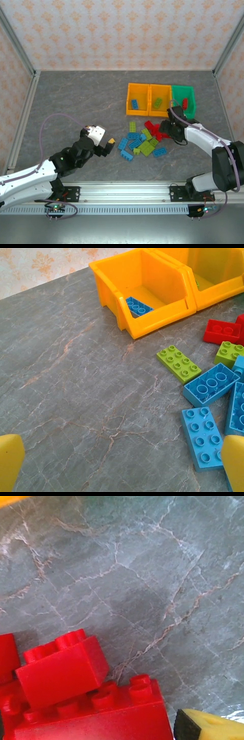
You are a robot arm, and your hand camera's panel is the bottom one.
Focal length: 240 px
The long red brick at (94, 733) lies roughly 0.6 cm from the fingertips.
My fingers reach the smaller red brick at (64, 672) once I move 1.0 cm left, 1.6 cm up and 1.0 cm forward.
